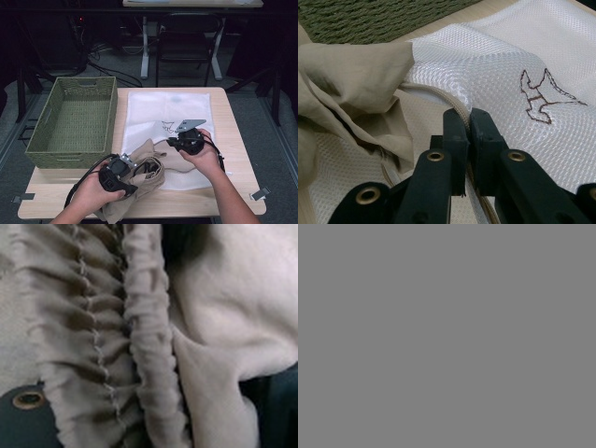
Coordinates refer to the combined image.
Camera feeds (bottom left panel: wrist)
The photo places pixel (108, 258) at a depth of 75 mm.
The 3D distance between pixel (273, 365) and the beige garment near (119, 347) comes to 29 mm.
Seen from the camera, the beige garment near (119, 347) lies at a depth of 74 mm.
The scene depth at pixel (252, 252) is 73 mm.
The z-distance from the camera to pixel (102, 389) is 71 mm.
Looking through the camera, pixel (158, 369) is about 68 mm away.
